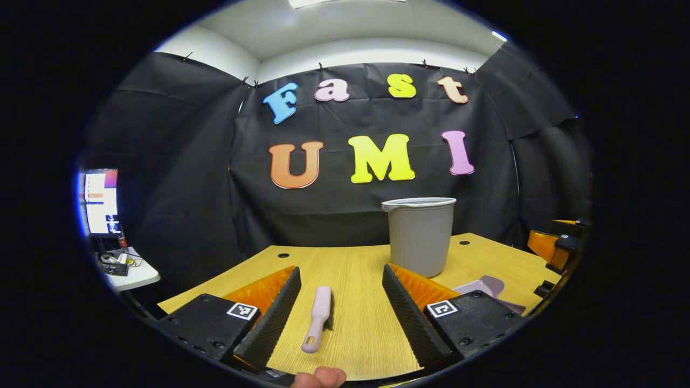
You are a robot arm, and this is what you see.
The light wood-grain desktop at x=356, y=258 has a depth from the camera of 590 millimetres.
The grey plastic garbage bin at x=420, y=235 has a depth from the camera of 377 millimetres.
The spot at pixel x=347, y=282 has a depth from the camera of 414 millimetres.
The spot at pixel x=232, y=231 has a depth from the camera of 833 millimetres.
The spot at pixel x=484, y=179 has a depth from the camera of 759 millimetres.
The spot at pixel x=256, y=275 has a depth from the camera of 449 millimetres.
